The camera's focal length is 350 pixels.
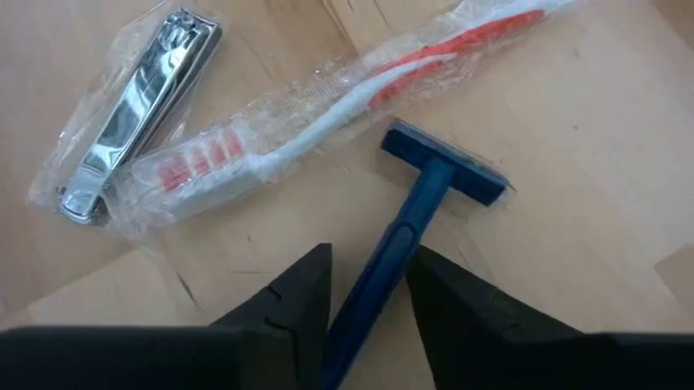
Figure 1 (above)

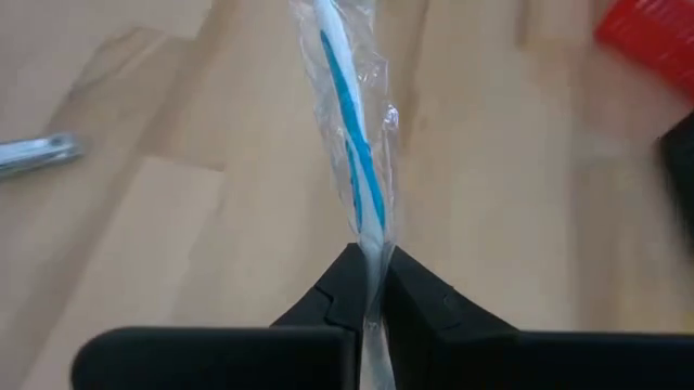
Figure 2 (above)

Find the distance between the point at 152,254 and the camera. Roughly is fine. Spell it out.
One hundred sixty-four millimetres
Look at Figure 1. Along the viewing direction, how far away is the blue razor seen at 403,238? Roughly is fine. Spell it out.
Ninety-nine millimetres
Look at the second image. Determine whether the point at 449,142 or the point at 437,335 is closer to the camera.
The point at 437,335
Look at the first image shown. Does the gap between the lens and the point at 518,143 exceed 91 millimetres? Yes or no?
Yes
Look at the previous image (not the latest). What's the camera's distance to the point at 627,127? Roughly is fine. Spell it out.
One hundred twenty millimetres
